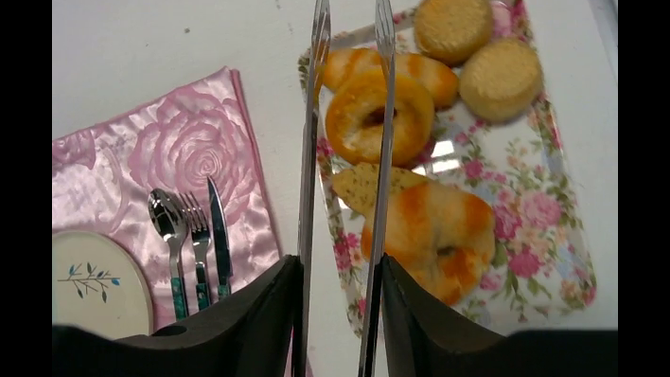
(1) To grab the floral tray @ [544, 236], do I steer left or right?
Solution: right
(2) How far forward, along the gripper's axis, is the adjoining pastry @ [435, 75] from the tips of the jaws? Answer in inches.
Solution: ~8.5 inches
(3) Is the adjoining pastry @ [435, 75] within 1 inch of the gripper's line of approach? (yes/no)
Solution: no
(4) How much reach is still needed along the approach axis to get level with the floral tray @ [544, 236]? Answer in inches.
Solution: ~4.4 inches
